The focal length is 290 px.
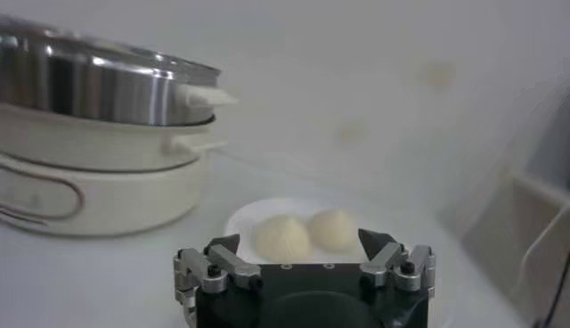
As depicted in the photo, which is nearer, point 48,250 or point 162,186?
point 48,250

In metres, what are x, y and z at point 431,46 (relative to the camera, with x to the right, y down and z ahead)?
(0.314, -0.266, 0.633)

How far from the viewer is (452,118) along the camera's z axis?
2.139 feet

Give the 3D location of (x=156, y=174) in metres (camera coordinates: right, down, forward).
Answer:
(-0.151, 0.005, 0.336)

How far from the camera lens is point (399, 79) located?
0.66 metres

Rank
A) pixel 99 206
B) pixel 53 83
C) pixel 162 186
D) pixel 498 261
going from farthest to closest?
pixel 498 261, pixel 162 186, pixel 99 206, pixel 53 83

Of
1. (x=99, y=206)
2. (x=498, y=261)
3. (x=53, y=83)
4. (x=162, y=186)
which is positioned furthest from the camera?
(x=498, y=261)

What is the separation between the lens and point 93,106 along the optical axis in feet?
0.92

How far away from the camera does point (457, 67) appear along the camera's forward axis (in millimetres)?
633

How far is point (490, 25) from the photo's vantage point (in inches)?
23.97

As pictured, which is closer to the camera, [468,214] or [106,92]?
[106,92]

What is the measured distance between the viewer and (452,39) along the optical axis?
0.62 m

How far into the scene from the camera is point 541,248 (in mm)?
579

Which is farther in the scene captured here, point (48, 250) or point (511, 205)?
point (511, 205)

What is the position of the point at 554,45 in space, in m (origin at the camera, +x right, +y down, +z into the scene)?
(0.548, -0.253, 0.598)

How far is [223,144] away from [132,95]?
17.76 inches

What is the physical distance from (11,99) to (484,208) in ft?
2.75

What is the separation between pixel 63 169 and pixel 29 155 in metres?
0.03

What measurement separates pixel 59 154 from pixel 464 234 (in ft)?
2.57

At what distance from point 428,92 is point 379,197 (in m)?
0.26

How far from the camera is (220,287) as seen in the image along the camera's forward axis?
0.14 meters

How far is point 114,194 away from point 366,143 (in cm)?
53.9

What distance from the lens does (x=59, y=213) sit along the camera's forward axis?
293 mm
